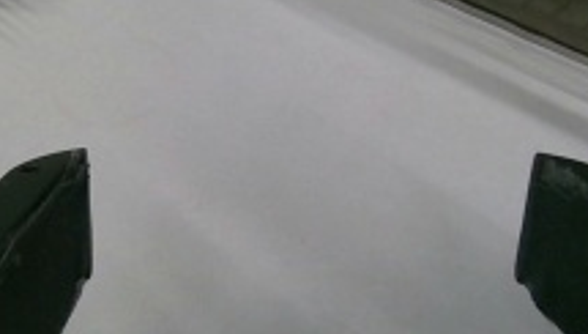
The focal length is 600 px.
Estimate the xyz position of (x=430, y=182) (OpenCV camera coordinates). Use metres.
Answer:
(0.036, 0.004, 0.161)

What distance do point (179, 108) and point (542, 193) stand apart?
11.3 centimetres

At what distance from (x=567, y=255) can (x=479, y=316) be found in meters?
0.05

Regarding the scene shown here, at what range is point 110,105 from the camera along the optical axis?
179mm

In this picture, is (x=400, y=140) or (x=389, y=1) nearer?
(x=400, y=140)

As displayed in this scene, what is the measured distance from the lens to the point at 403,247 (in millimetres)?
150

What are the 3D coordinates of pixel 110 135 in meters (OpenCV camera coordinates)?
(-0.054, -0.009, 0.171)

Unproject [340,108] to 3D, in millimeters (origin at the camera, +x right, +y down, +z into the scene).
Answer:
(13, -18, 178)

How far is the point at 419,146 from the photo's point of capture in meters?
0.17

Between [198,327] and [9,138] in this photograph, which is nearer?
[198,327]

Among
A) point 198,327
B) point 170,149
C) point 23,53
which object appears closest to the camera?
point 198,327

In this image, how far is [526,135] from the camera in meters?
0.17

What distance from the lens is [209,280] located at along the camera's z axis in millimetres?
144

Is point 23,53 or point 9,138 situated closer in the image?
point 9,138

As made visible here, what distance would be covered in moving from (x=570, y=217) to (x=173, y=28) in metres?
0.15

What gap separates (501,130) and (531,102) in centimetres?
1.6

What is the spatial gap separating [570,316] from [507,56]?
0.394ft

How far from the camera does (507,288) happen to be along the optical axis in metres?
0.14

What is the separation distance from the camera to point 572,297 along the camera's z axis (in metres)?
0.09

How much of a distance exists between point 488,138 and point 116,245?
0.346ft

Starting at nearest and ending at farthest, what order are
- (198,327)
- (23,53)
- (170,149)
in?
(198,327)
(170,149)
(23,53)

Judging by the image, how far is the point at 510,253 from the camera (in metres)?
0.15

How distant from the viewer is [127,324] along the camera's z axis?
0.14 metres
